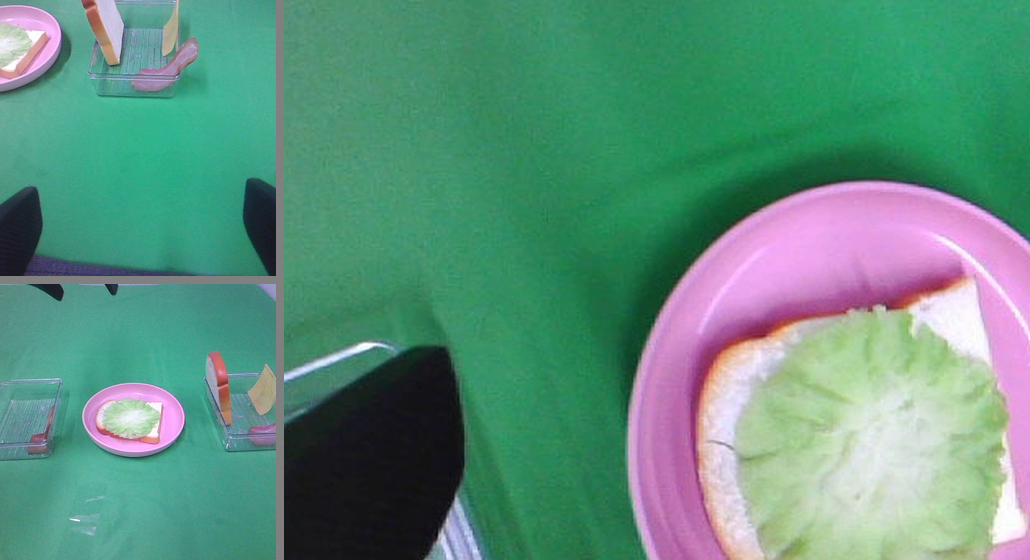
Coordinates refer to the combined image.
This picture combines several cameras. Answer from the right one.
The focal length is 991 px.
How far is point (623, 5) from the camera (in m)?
0.41
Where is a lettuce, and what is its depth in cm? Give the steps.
Pixel: (871, 459)
Edges: (738, 462), (998, 462)
Span in the image = 998 − 738 = 260 px
Real span ≈ 10.4 cm
Depth = focal length × real span ÷ span in the image = 991 × 10.4 ÷ 260 = 39.6 cm
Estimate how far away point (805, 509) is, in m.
0.37
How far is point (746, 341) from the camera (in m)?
0.39
